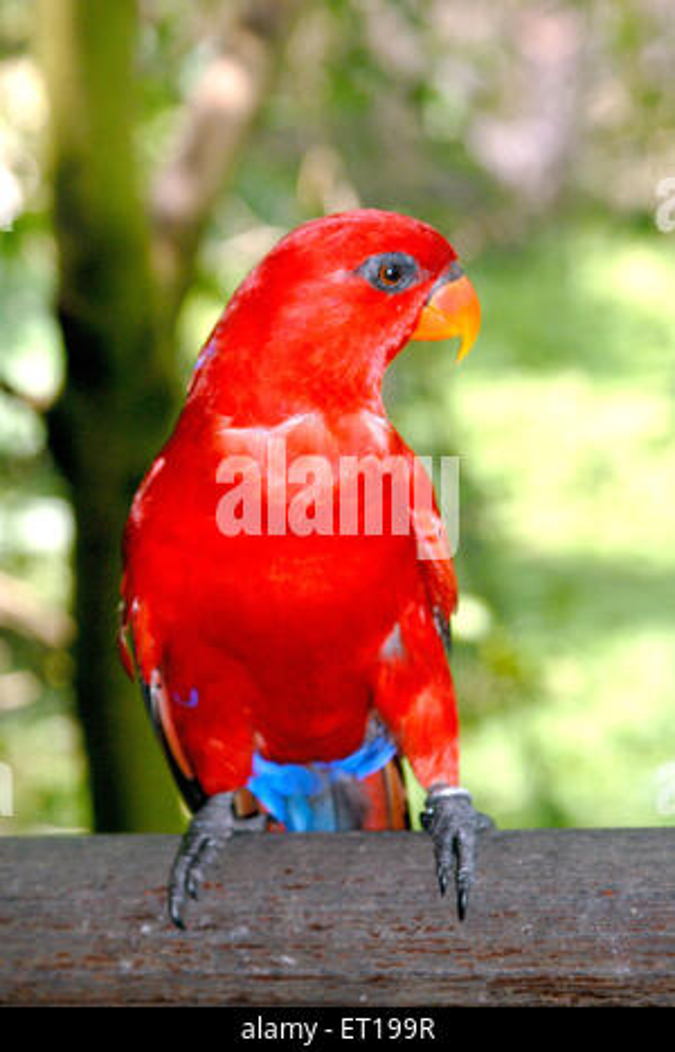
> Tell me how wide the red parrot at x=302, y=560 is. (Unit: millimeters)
94
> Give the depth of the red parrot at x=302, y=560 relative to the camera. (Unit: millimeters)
515
